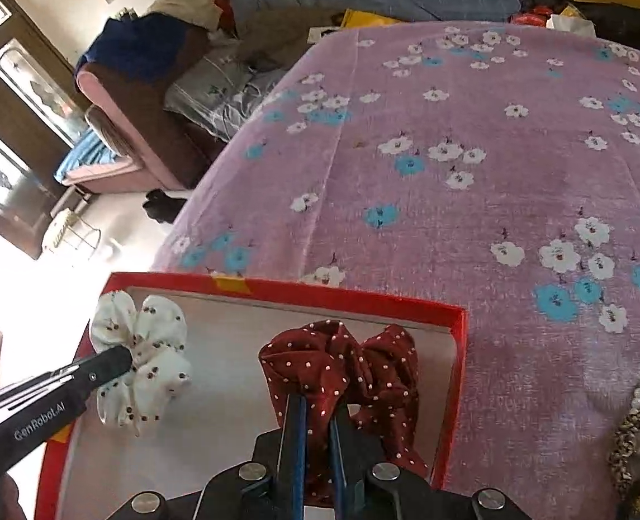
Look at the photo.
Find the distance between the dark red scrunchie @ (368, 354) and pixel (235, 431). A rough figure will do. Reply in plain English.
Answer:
Between the dark red scrunchie @ (368, 354) and pixel (235, 431), the distance is 10 cm.
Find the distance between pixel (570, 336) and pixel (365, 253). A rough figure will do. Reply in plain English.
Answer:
Between pixel (570, 336) and pixel (365, 253), the distance is 14 cm.
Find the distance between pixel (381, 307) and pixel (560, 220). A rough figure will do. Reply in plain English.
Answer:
Between pixel (381, 307) and pixel (560, 220), the distance is 14 cm.
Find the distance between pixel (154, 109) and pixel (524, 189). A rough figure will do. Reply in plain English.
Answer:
Between pixel (154, 109) and pixel (524, 189), the distance is 165 cm.
